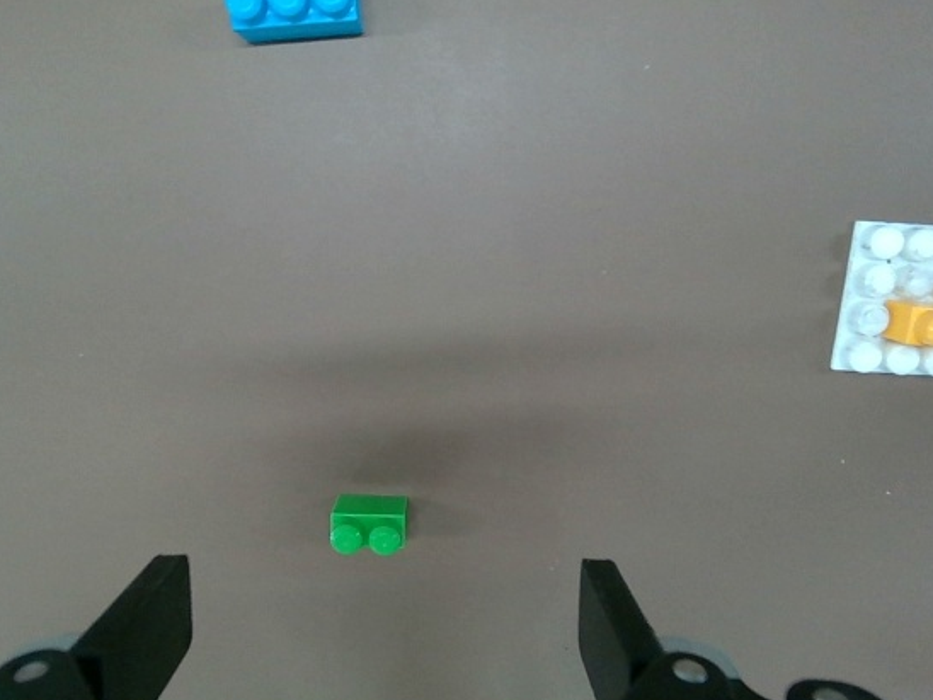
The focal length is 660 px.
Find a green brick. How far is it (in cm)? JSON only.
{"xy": [370, 523], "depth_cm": 55.2}
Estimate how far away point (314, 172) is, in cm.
53.6
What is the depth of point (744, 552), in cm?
59.6
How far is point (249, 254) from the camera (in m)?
0.549
